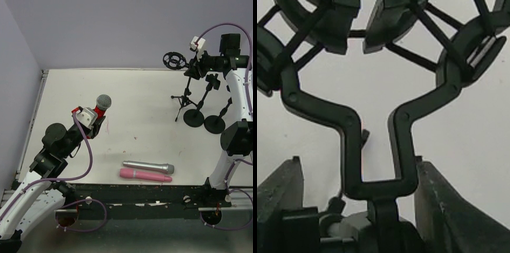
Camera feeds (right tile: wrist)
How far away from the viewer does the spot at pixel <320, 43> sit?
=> 133 millimeters
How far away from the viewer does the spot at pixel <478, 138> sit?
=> 465 millimeters
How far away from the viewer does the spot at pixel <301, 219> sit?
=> 109 millimeters
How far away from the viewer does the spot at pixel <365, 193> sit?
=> 120 millimeters
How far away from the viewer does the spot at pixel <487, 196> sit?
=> 459 millimeters
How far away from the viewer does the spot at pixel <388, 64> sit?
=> 452 millimeters
